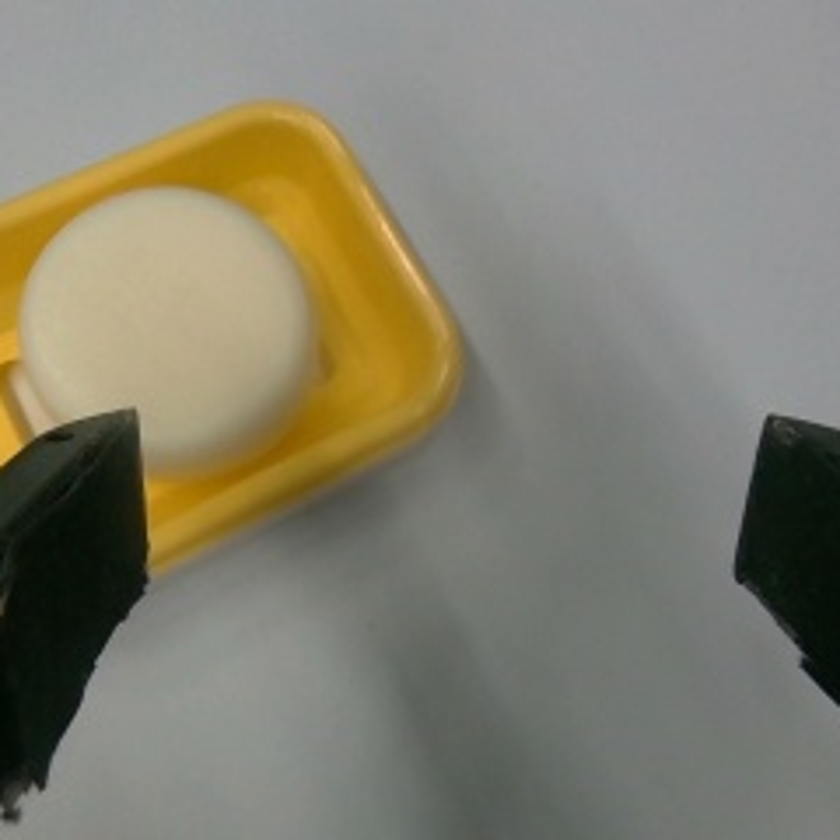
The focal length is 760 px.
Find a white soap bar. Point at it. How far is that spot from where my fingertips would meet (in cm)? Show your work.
Where the fingertips would meet: pixel (426, 463), depth ≈ 11.2 cm
White soap bar: pixel (169, 320), depth ≈ 16.1 cm
Forward = object depth − fingertip depth = 16.1 − 11.2 = 4.9 cm
Right of the fingertips ≈ -5.0 cm
Down from the fingertips ≈ -2.7 cm
Total distance = √(forward² + right² + down²) = √(4.9² + (-5.0)² + (-2.7)²) = 7.5 cm
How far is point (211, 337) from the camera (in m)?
0.16
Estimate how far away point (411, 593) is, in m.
0.20
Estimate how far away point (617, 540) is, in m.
0.21
